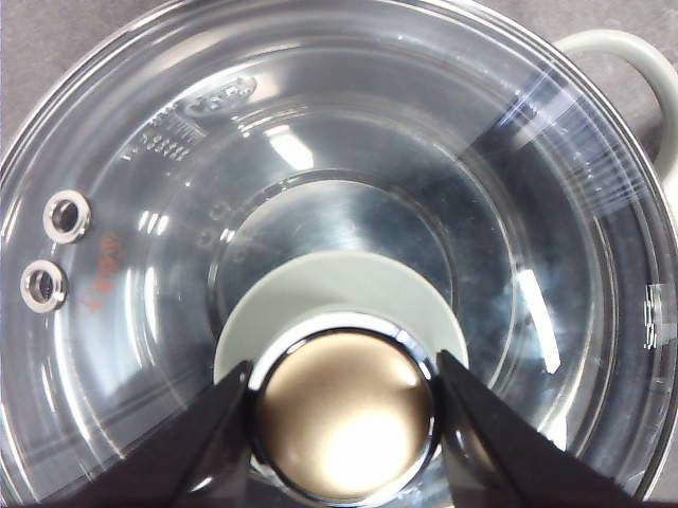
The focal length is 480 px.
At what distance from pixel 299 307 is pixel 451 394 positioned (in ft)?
0.139

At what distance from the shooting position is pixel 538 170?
0.623ft

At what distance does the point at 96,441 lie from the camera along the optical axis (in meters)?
0.187

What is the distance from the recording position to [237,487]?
0.347 ft

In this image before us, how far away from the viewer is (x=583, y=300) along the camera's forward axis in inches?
7.73

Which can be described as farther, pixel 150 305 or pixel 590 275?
pixel 150 305

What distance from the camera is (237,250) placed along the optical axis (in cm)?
26.9

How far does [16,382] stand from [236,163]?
12.5 centimetres

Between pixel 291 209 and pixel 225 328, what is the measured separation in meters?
0.141

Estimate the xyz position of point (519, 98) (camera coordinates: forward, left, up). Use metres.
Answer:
(0.168, -0.058, 0.054)

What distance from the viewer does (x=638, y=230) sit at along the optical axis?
16.9 cm

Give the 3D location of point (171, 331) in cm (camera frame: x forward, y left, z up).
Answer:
(24.8, 9.3, -4.0)

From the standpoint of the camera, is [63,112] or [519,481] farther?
[63,112]

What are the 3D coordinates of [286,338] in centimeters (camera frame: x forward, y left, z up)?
(10.8, 1.5, -1.9)

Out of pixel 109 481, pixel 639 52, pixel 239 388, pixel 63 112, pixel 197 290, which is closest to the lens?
pixel 109 481

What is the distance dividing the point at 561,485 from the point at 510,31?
0.439 ft

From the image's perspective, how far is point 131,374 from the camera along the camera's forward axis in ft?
0.711

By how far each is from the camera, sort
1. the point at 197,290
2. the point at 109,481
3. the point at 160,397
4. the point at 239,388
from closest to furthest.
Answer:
1. the point at 109,481
2. the point at 239,388
3. the point at 160,397
4. the point at 197,290

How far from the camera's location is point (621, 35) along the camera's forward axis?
173 millimetres

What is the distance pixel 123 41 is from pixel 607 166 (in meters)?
0.164

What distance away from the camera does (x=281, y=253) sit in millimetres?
269

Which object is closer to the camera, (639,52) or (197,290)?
(639,52)

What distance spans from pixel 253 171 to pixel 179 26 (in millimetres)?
98
